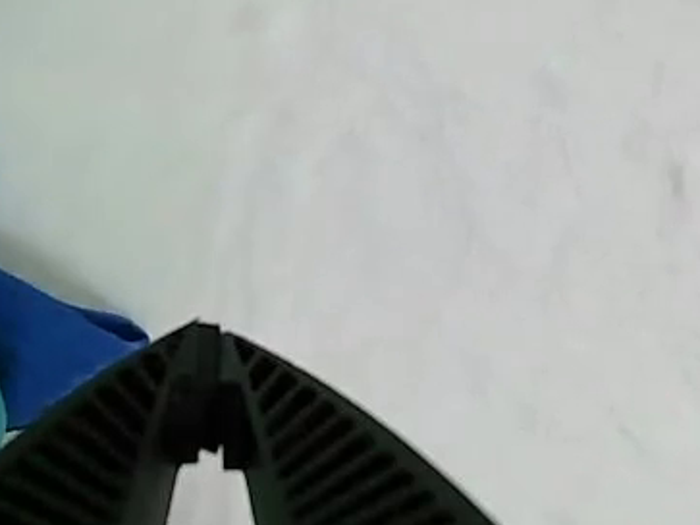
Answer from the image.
Question: Determine whether the point at (463, 348) or the point at (170, 441) is closer to the camera.
Answer: point at (170, 441)

Question: Find the distance between the point at (461, 240) and the camera. In centimeters, please.
Answer: 24.1

Question: Taking depth into account, what's the distance between the point at (465, 101) and the point at (170, 441) in centimeters?
Answer: 14.4

Question: Find the distance between the point at (463, 348) and the point at (417, 132). In centimeters, please.
Answer: 6.3

Question: Work out how far the point at (465, 101) is from the camera's viewpoint. In centimeters, please.
Answer: 23.0

Question: distance camera the point at (417, 132)
In centimeters, please.
Answer: 23.2

Question: what depth is the point at (164, 174) at
In centimeters, please.
Answer: 23.1

Question: distance camera the point at (448, 394)
In centimeters, please.
Answer: 25.3

